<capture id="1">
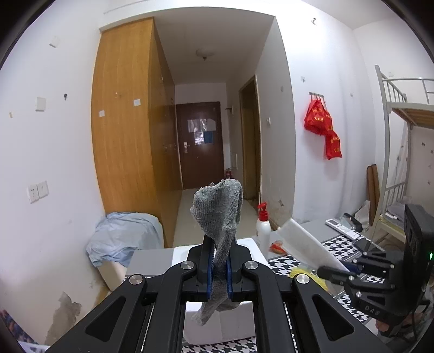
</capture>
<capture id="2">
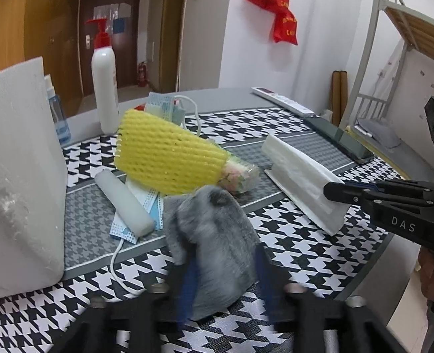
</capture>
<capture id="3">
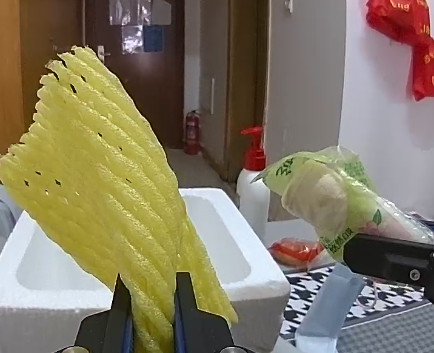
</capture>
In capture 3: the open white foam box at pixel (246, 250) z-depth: 0.25 metres
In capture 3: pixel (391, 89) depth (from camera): 1.52 metres
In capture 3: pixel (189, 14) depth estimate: 3.70 metres
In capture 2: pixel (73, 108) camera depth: 2.10 metres
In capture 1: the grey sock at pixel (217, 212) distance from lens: 0.09 metres
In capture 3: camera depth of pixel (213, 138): 3.46 metres
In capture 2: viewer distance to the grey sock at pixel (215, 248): 0.11 metres
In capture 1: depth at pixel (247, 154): 2.89 metres
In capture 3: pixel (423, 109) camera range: 1.60 metres
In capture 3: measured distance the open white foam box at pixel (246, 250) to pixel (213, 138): 3.24 metres
